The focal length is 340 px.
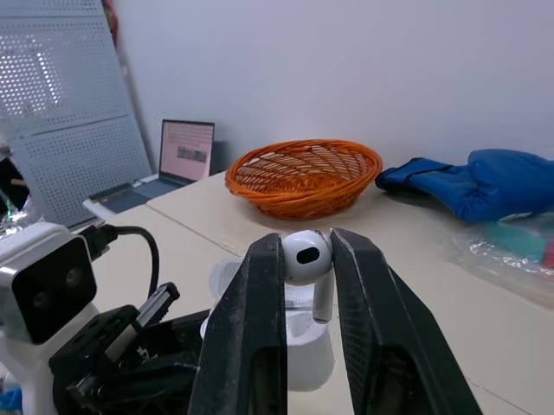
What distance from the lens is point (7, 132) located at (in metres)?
1.054

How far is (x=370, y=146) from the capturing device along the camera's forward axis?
668 millimetres

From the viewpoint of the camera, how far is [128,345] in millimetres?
167

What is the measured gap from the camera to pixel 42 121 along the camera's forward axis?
1106 mm

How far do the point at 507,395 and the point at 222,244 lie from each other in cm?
37.5

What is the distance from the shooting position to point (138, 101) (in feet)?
4.259

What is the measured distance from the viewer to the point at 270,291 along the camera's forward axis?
0.067 m

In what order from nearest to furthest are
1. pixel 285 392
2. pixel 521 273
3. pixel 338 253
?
1. pixel 285 392
2. pixel 338 253
3. pixel 521 273

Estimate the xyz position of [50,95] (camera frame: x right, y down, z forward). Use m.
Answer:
(-0.759, -0.374, 1.103)

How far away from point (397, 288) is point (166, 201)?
0.652 metres

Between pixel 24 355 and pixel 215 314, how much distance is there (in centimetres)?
12.8

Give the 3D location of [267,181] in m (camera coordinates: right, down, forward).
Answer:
(-0.023, -0.054, 0.688)

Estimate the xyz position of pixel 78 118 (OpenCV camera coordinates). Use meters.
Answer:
(-0.707, -0.317, 1.172)

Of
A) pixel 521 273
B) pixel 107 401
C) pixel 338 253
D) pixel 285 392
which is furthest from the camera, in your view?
pixel 521 273

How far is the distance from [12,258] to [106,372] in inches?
2.50

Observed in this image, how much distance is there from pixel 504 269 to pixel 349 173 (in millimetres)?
320

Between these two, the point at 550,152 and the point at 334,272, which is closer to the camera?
the point at 334,272

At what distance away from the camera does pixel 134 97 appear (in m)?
1.319

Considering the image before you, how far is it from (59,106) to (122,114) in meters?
0.207

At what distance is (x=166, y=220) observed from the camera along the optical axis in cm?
59.8

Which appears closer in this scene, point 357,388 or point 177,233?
point 357,388

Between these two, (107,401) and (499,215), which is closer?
(107,401)

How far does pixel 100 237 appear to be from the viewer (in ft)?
0.576
